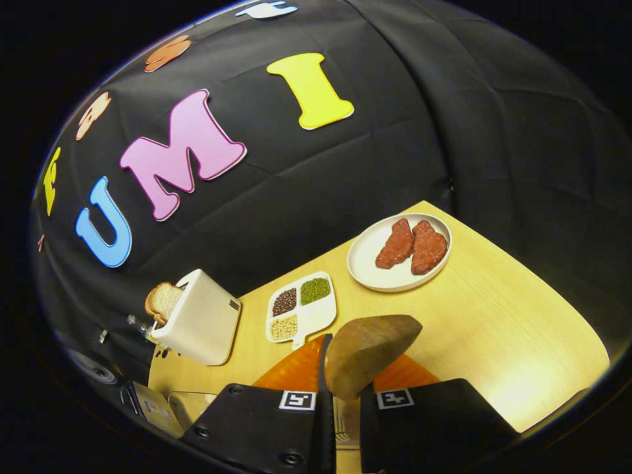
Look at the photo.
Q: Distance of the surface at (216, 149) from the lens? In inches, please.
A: 18.3
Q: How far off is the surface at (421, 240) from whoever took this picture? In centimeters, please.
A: 33.6
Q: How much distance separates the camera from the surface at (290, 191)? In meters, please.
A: 0.555
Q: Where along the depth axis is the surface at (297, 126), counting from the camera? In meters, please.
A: 0.486
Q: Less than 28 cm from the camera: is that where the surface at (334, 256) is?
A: nope
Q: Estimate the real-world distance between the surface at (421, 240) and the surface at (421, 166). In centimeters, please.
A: 41.1
